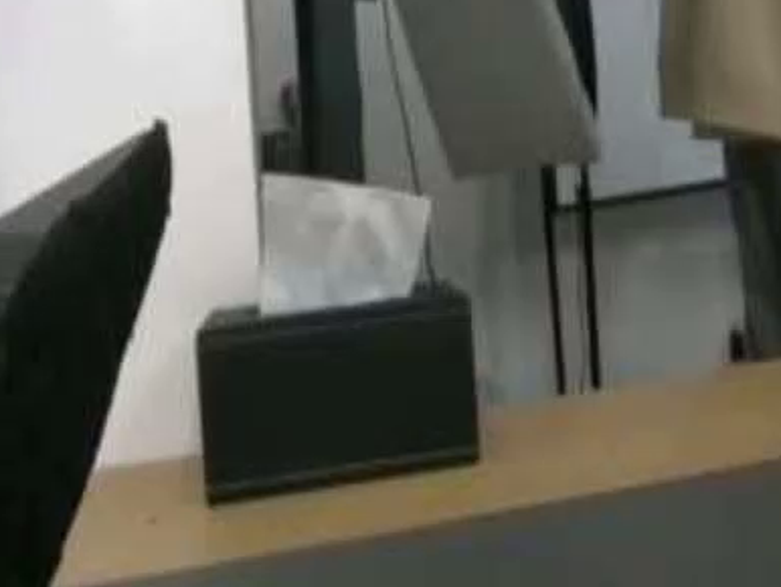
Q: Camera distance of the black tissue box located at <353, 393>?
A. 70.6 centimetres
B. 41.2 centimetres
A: A
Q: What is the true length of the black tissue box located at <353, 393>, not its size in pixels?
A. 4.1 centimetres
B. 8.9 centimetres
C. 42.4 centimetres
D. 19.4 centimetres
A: D
